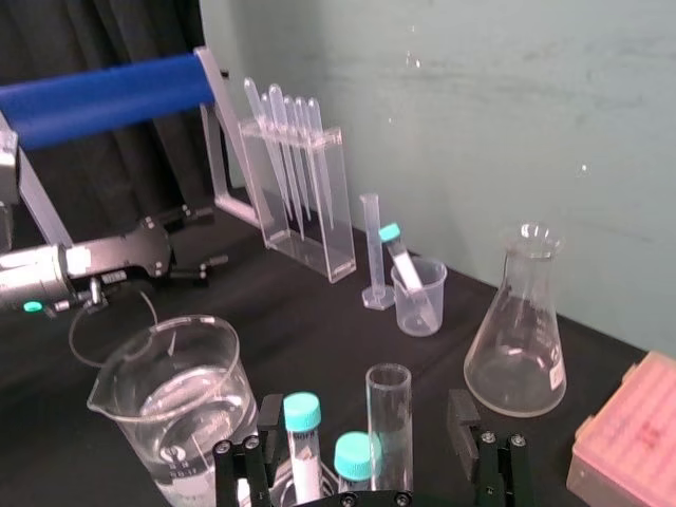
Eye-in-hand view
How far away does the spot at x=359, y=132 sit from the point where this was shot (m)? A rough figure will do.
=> 0.98m
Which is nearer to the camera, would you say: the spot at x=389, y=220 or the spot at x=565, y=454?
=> the spot at x=565, y=454
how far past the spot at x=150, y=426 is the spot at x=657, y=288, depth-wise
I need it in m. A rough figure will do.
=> 0.35m
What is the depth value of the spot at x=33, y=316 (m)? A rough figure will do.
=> 0.57m
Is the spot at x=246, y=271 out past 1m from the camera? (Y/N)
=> N
